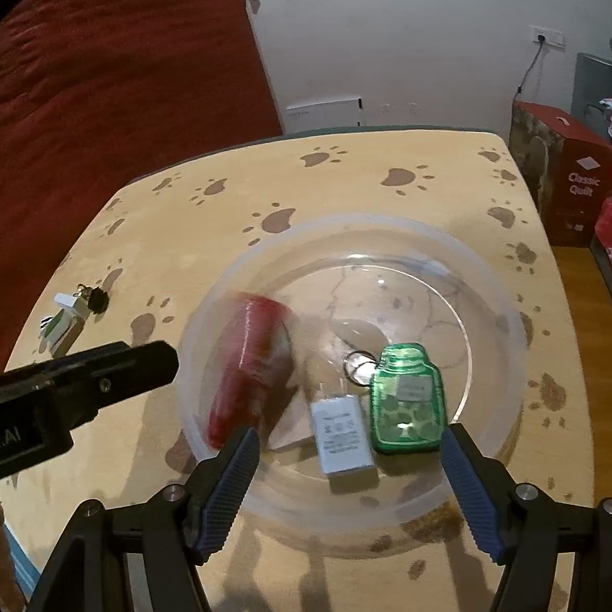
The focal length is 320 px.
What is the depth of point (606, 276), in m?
0.983
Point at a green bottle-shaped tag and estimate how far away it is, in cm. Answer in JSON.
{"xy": [406, 385], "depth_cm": 17.7}
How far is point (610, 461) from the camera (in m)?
0.675
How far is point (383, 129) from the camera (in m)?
0.404
